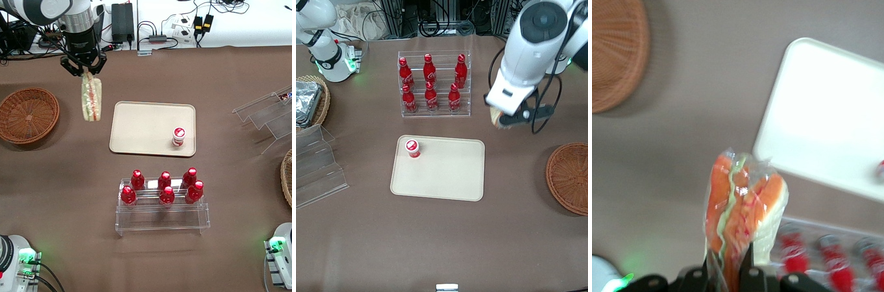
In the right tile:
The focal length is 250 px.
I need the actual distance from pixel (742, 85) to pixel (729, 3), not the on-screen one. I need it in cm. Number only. 15.0
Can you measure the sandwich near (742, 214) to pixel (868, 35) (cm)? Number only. 47.1
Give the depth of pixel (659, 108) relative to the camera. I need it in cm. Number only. 54.7
